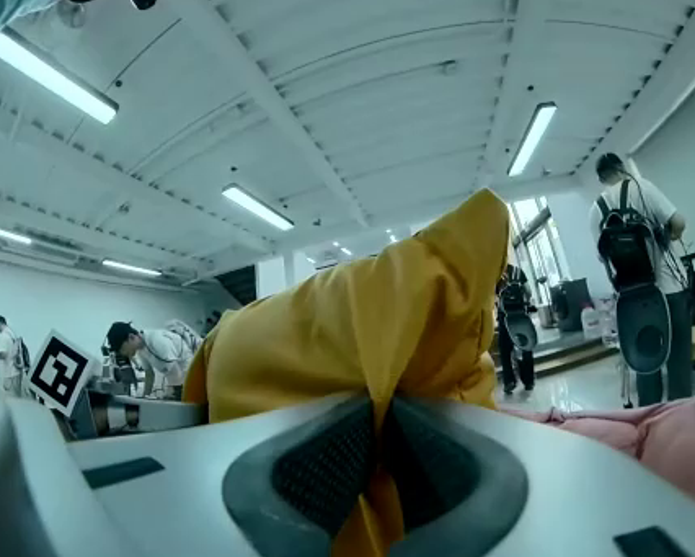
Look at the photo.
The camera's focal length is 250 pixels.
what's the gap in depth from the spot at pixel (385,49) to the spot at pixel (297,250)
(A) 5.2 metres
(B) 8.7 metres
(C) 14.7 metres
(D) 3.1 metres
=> D
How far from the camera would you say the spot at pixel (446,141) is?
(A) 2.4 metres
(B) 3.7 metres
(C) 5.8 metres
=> A
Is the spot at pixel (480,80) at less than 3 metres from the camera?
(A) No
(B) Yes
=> B
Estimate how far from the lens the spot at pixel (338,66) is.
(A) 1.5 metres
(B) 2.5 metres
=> A
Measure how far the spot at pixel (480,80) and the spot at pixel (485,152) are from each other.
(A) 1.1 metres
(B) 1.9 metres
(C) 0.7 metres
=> A
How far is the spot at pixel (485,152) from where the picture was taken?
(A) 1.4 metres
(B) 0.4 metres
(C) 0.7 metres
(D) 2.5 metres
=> D
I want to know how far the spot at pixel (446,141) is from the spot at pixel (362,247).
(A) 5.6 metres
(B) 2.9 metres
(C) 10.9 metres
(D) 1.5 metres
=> B
